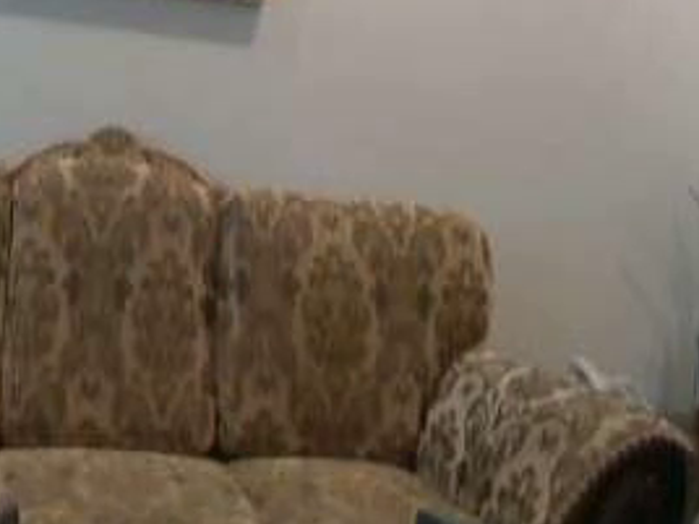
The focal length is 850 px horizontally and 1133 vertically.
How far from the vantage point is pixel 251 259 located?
2145 millimetres

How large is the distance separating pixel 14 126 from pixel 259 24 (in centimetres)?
73.2

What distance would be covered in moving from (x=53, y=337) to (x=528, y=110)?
5.077 ft

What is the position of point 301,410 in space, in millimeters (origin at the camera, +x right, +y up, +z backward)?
(-129, -273, -2124)

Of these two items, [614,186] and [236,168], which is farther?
[614,186]

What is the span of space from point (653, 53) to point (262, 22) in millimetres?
1262

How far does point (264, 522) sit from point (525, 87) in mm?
1460

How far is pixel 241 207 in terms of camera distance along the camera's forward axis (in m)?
2.18

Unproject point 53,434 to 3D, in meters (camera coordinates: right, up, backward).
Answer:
(-0.695, -0.303, -1.905)

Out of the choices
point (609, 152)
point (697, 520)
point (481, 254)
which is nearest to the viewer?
point (697, 520)

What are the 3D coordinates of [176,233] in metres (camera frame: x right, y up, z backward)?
(-0.442, 0.057, -2.101)

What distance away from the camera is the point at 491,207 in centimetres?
272.3

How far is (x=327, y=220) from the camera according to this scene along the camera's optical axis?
2.23 m

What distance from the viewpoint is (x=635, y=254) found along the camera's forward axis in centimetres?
291.2

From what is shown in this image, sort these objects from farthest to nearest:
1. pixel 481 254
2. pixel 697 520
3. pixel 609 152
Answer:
pixel 609 152 → pixel 481 254 → pixel 697 520

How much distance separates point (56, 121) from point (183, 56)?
1.274ft

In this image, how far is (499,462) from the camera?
6.359 feet

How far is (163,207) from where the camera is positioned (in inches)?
82.49

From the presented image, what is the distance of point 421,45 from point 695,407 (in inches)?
50.92

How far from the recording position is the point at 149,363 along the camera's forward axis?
6.625ft

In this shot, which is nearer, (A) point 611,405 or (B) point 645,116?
(A) point 611,405

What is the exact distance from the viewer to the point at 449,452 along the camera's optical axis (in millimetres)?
2106

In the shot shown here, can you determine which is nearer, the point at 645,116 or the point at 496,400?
the point at 496,400
